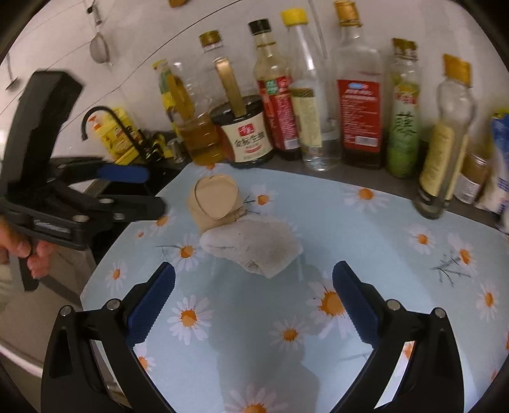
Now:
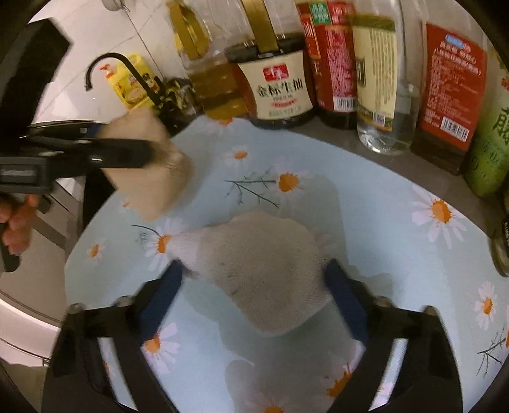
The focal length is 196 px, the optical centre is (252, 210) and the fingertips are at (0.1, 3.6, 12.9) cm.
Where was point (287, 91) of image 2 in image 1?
[254, 141]
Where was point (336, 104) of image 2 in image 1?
[287, 145]
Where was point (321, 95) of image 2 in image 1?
[277, 140]
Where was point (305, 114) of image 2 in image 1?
[268, 154]
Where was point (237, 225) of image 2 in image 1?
[241, 222]
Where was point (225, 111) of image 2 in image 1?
[209, 159]
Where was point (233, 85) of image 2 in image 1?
[214, 139]
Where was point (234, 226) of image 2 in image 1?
[239, 223]
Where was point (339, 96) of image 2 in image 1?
[288, 139]
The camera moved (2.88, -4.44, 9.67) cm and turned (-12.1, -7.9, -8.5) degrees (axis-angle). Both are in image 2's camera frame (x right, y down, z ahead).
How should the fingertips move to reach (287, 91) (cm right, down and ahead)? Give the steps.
Match in image 1: (254, 141)
Lens distortion: too large to triangulate
Depth by eye ≈ 18.4 cm
Right of the camera ≈ 3.9 cm
Down from the camera ≈ -13.1 cm
From the fingertips = (right, down, depth) - fingertips = (3.9, -13.1, 18.4) - (0.1, 3.6, 12.9) = (3.8, -16.7, 5.5) cm
Between the fingers? no
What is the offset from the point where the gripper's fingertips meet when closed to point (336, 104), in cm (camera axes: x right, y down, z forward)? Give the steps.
Match in image 1: (287, 145)
Lens distortion: too large to triangulate
Depth by eye ≈ 17.4 cm
Right of the camera ≈ 9.1 cm
Down from the camera ≈ -11.4 cm
From the fingertips = (right, down, depth) - fingertips = (9.1, -11.4, 17.4) - (0.1, 3.6, 12.9) = (9.0, -15.0, 4.5) cm
Between the fingers? no
